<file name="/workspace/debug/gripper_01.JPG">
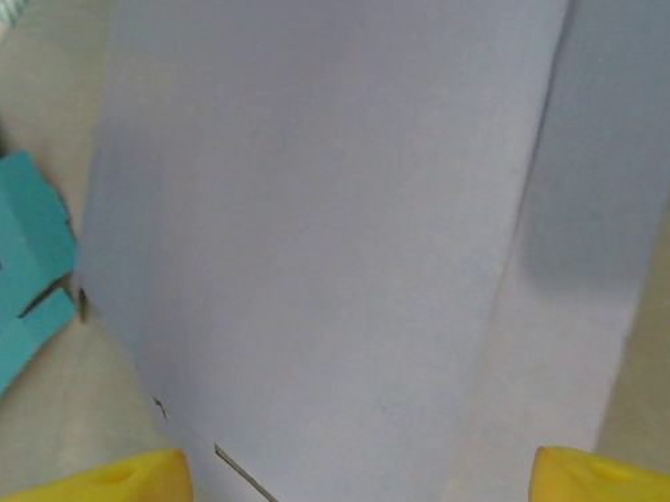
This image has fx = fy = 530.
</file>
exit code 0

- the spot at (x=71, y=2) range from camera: 0.460 m.
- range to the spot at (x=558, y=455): 0.081 m.
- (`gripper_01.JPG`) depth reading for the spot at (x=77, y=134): 0.409 m.
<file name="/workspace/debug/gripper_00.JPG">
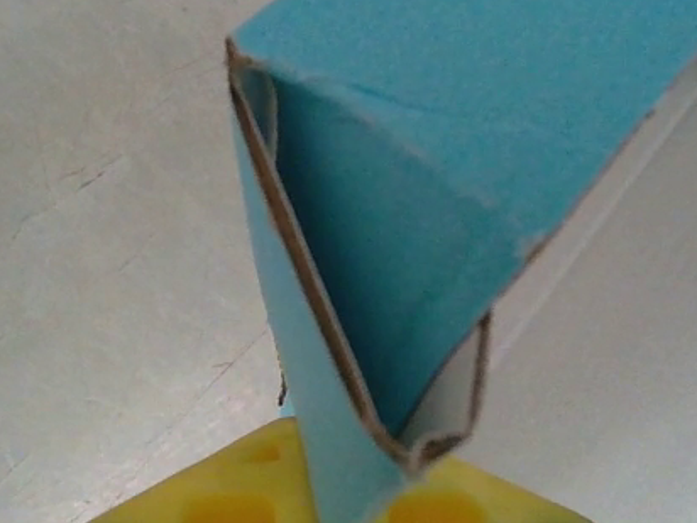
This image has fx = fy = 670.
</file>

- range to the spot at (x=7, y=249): 0.177 m.
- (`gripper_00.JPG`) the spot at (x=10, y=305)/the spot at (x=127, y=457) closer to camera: The spot at (x=10, y=305).
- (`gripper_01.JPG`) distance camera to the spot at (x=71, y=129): 0.414 m.
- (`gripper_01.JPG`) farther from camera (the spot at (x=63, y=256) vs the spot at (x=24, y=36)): The spot at (x=24, y=36).
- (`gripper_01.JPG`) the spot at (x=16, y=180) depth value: 0.405 m.
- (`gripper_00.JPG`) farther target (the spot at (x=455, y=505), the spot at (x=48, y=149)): The spot at (x=48, y=149).
